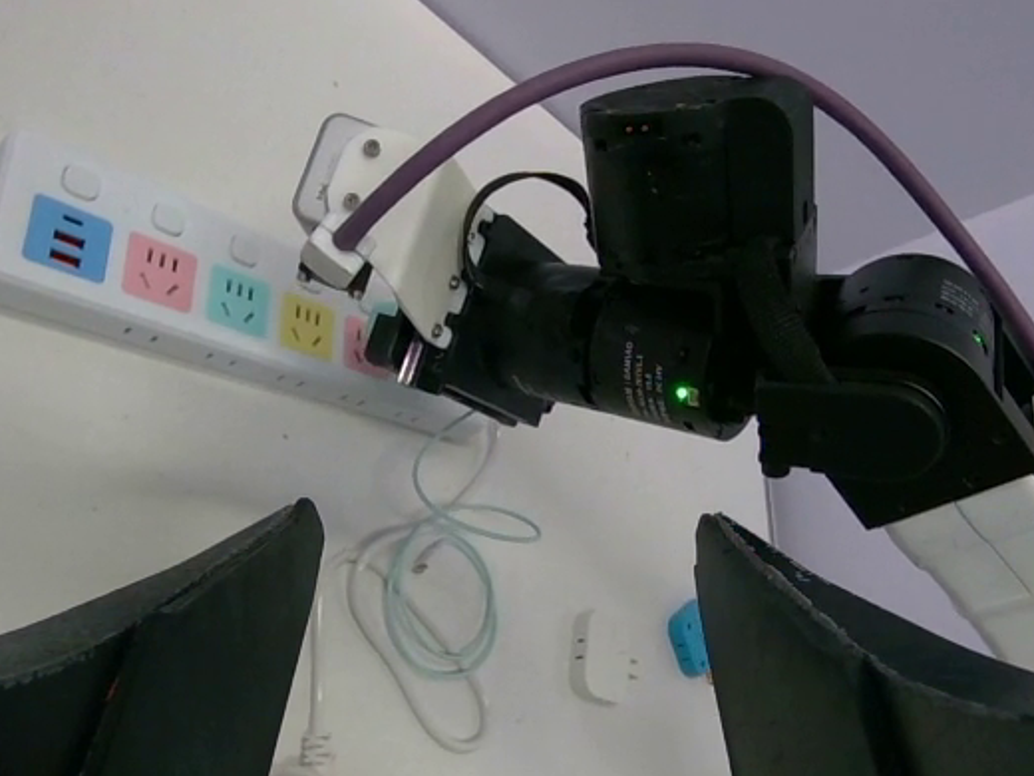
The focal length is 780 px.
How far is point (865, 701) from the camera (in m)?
0.07
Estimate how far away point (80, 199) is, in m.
0.36
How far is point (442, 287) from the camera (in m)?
0.30
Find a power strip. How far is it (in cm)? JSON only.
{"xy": [90, 249], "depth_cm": 35.8}
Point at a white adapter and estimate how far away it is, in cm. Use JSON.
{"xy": [603, 667], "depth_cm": 58.5}
